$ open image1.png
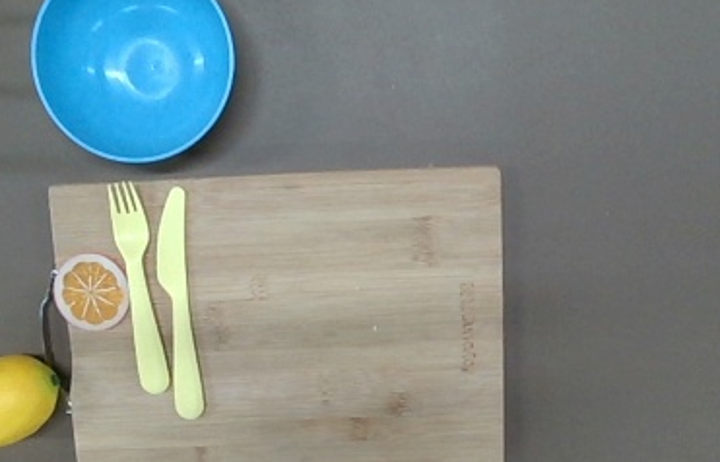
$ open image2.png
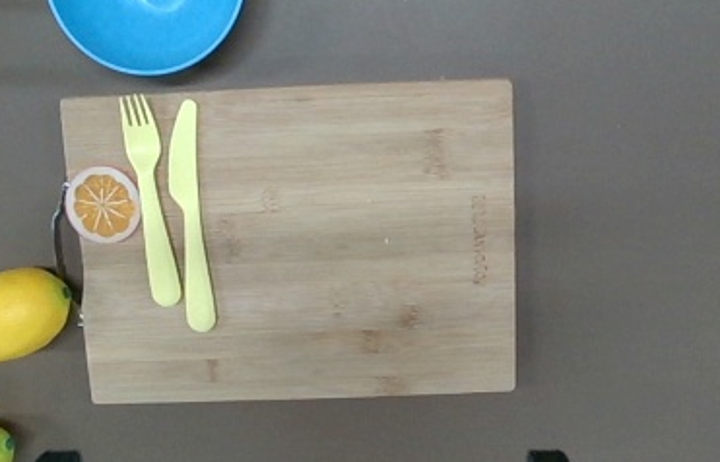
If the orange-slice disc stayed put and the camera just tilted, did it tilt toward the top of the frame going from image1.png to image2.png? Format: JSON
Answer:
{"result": "no"}
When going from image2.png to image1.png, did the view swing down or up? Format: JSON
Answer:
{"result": "up"}
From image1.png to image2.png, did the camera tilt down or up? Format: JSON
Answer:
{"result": "down"}
